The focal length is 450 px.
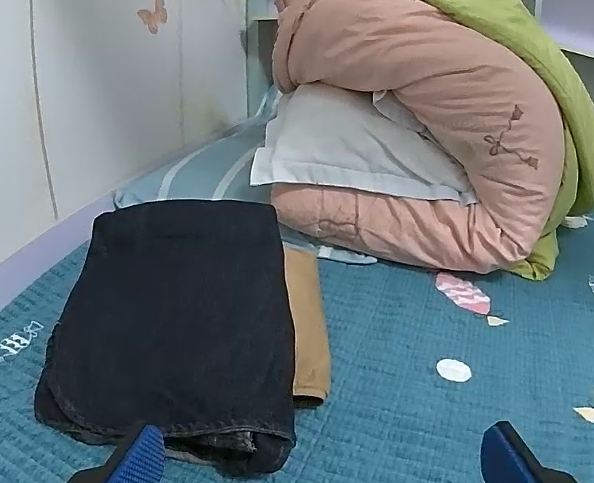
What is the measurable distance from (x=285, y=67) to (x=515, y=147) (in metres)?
0.422

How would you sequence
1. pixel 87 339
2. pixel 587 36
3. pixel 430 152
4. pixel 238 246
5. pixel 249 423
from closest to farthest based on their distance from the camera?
pixel 249 423, pixel 87 339, pixel 238 246, pixel 430 152, pixel 587 36

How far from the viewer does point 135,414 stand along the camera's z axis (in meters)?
0.355

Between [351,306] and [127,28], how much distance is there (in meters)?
0.655

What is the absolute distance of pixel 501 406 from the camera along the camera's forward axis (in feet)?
1.394

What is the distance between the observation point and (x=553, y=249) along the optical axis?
69.2 centimetres

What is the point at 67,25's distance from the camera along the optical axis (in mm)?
602

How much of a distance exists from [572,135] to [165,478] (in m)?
0.773

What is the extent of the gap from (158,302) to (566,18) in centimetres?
113.2

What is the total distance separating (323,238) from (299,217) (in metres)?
0.051

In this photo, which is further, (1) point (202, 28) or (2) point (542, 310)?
(1) point (202, 28)

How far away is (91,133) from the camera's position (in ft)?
2.377

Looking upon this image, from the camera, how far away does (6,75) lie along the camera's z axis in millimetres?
520

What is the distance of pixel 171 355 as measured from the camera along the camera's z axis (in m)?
0.384

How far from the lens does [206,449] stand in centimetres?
36.0

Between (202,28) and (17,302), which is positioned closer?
(17,302)

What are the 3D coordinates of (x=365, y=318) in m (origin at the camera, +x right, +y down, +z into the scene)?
(0.090, 0.100, 0.572)

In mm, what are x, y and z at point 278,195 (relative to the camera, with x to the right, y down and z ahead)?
(-30, -73, 698)

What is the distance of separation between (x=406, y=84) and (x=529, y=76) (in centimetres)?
19.6

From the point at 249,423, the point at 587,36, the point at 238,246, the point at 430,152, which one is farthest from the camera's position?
the point at 587,36

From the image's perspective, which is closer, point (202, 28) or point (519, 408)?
point (519, 408)

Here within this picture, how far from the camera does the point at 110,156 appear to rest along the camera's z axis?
0.784 m

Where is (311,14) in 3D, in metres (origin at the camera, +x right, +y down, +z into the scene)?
(0.018, -0.372, 0.658)
